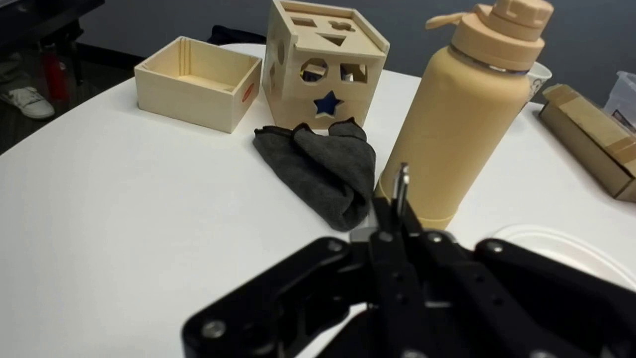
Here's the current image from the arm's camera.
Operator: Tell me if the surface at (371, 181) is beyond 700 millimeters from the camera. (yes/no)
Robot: no
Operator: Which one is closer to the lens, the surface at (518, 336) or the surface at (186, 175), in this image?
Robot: surface at (518, 336)
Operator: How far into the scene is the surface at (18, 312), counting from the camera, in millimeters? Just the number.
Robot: 277
